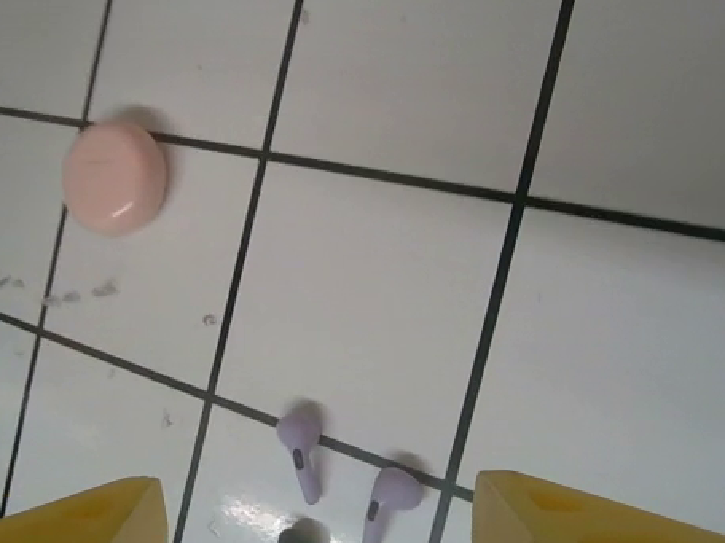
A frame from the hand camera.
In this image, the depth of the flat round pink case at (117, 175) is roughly 0.25 m.
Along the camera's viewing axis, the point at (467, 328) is 0.22 m out.
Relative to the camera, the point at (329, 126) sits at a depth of 0.24 m.
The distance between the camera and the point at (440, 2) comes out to 0.23 m.
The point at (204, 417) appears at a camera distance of 0.25 m.
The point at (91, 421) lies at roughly 0.27 m from the camera.
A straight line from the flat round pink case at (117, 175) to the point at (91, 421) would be 0.11 m long.
